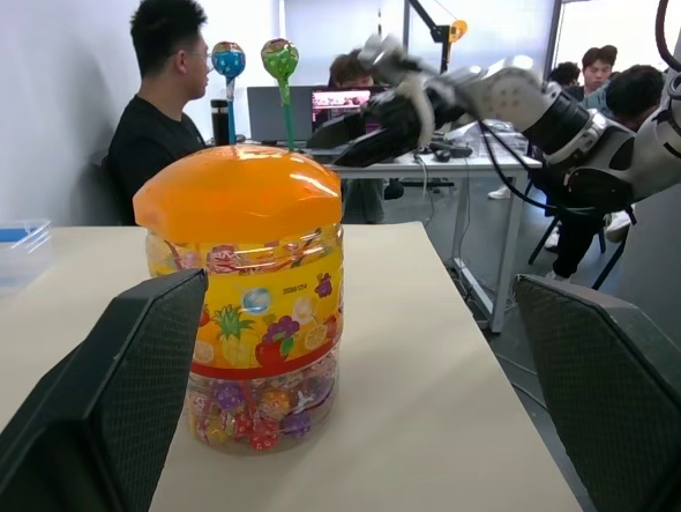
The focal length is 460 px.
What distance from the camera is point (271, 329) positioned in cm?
30.8

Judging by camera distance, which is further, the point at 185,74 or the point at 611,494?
the point at 185,74

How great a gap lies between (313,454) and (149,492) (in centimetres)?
30.2

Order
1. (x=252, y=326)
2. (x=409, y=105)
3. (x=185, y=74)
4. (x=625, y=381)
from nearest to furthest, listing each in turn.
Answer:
1. (x=625, y=381)
2. (x=252, y=326)
3. (x=409, y=105)
4. (x=185, y=74)

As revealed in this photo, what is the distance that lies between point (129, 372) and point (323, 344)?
0.280 metres

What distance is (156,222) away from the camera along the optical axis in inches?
11.50

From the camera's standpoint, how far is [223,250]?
0.939 feet

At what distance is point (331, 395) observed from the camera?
1.248 ft

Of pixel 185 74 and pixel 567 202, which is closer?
pixel 567 202

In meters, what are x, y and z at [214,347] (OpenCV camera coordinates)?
(-0.087, 0.063, 0.311)

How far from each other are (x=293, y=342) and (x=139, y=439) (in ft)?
0.835

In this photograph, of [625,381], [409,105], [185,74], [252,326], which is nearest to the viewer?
[625,381]

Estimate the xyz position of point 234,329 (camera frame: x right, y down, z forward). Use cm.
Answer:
(-7.1, 5.0, 30.4)

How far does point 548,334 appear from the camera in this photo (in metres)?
0.089

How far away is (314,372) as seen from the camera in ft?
1.121

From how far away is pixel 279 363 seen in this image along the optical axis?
0.319 meters

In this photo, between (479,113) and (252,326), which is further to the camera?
(479,113)

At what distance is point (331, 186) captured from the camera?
0.315 metres

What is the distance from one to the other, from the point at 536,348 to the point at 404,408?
318 millimetres

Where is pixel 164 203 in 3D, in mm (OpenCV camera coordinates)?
(-111, -33, 286)

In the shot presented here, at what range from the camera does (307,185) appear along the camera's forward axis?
0.298m

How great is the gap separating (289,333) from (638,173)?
347mm

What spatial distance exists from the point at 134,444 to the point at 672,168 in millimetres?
465
